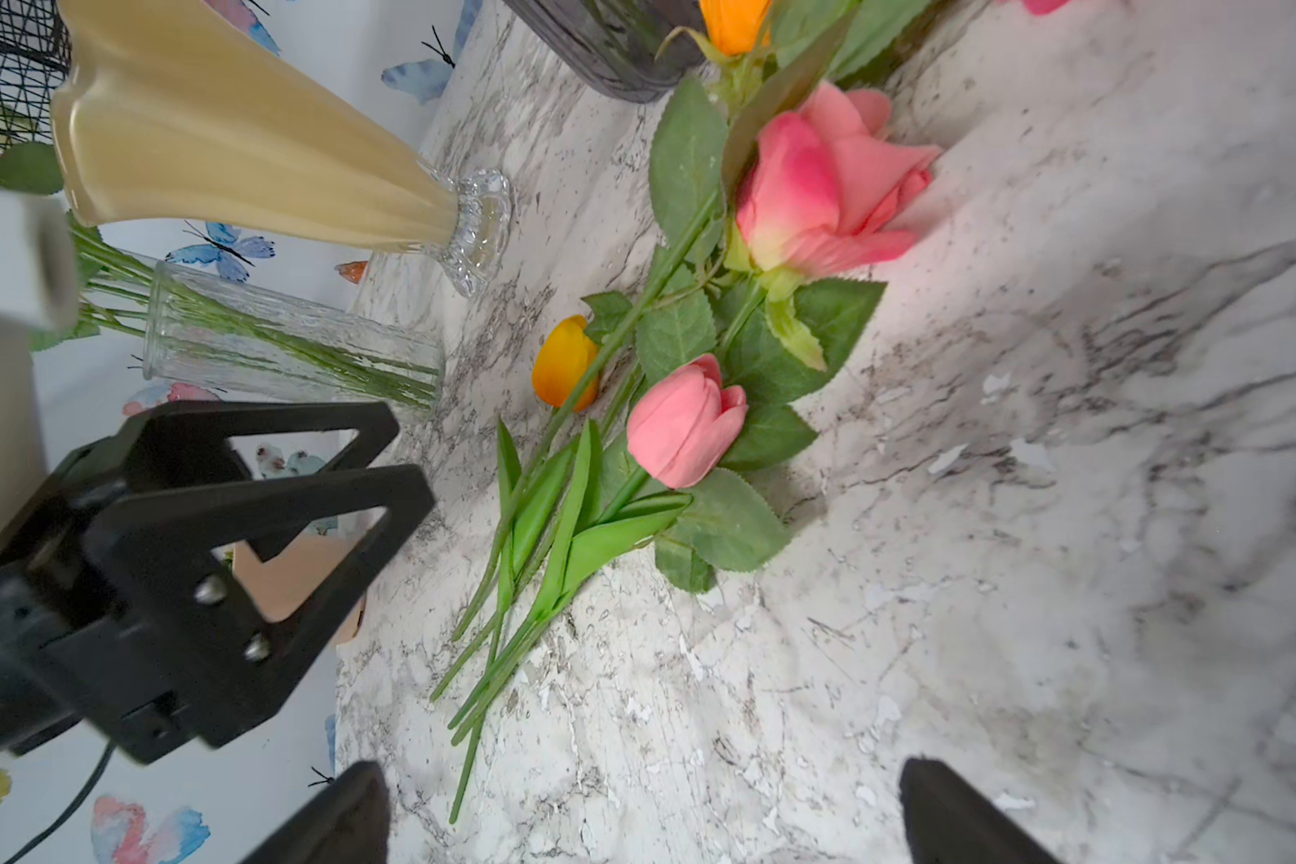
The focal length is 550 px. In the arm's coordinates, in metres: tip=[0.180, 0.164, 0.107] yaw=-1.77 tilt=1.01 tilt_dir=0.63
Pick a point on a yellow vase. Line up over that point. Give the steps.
Yellow vase: at (194, 130)
Going straight down, the gripper lands at: (908, 706)
Offset right in the picture ~ -0.260 m
Offset up in the picture ~ 0.241 m
Picture right, in the arm's axes = (cos(yaw), sin(yaw)) = (cos(-1.77), sin(-1.77)) = (-0.198, -0.980)
Picture up, in the arm's axes = (-sin(yaw), cos(yaw)) = (0.980, -0.198)
Move = offset right * picture right + offset up * picture up = -0.260 * (-0.198, -0.980) + 0.241 * (0.980, -0.198) = (0.288, 0.207) m
Goal = tip + move = (0.180, 0.164) + (0.288, 0.207) = (0.468, 0.371) m
Distance to move = sqrt(0.288**2 + 0.207**2) = 0.355 m
Lined up before the move (within 0.02 m)? 0.355 >= 0.02, so no
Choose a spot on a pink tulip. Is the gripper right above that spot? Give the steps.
Pink tulip: at (684, 426)
Going straight down, the gripper lands at: (908, 706)
Offset right in the picture ~ -0.053 m
Offset up in the picture ~ 0.083 m
Picture right, in the arm's axes = (cos(yaw), sin(yaw)) = (cos(-1.77), sin(-1.77)) = (-0.198, -0.980)
Picture up, in the arm's axes = (-sin(yaw), cos(yaw)) = (0.980, -0.198)
Move = offset right * picture right + offset up * picture up = -0.053 * (-0.198, -0.980) + 0.083 * (0.980, -0.198) = (0.092, 0.036) m
Goal = tip + move = (0.180, 0.164) + (0.092, 0.036) = (0.272, 0.200) m
Distance to move = sqrt(0.092**2 + 0.036**2) = 0.099 m
Lined up (within 0.02 m)? 0.099 >= 0.02, so no
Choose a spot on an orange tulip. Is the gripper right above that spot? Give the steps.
Orange tulip: at (570, 352)
Going straight down, the gripper lands at: (908, 706)
Offset right in the picture ~ -0.144 m
Offset up in the picture ~ 0.137 m
Picture right, in the arm's axes = (cos(yaw), sin(yaw)) = (cos(-1.77), sin(-1.77)) = (-0.198, -0.980)
Picture up, in the arm's axes = (-sin(yaw), cos(yaw)) = (0.980, -0.198)
Move = offset right * picture right + offset up * picture up = -0.144 * (-0.198, -0.980) + 0.137 * (0.980, -0.198) = (0.163, 0.114) m
Goal = tip + move = (0.180, 0.164) + (0.163, 0.114) = (0.343, 0.278) m
Distance to move = sqrt(0.163**2 + 0.114**2) = 0.199 m
Lined up (within 0.02 m)? 0.199 >= 0.02, so no
